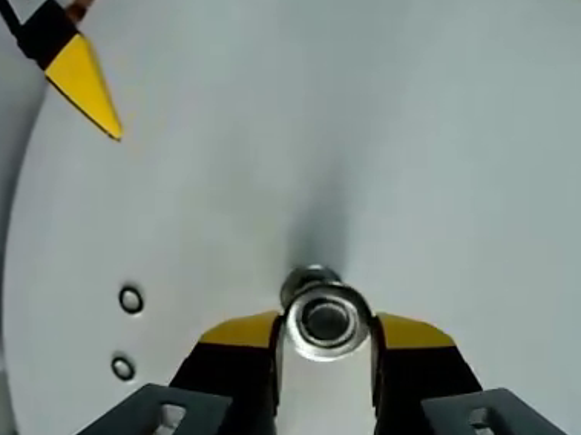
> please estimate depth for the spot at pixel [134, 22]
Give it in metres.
0.193 metres from the camera.
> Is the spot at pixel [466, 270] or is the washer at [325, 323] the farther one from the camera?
The spot at pixel [466, 270] is the more distant one.
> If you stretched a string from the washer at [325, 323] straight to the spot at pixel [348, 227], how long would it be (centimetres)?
About 7.4 centimetres.
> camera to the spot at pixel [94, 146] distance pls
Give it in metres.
It's about 0.189 metres away.
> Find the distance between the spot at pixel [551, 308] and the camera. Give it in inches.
The depth is 7.5 inches.
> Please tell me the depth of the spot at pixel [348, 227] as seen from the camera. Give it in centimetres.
Estimated at 19.0 centimetres.
